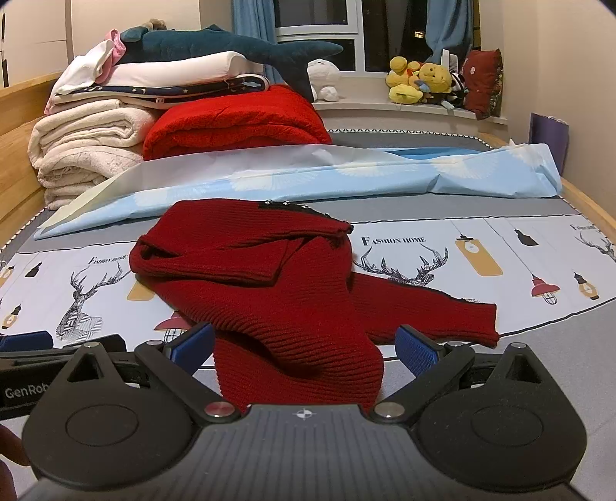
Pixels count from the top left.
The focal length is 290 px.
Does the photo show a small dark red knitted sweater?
yes
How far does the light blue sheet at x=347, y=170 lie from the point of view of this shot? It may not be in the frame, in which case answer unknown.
approximately 77 cm
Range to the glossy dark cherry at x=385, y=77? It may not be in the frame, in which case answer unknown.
unknown
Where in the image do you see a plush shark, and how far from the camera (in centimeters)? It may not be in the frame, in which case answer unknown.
x=231, y=42, 75 cm
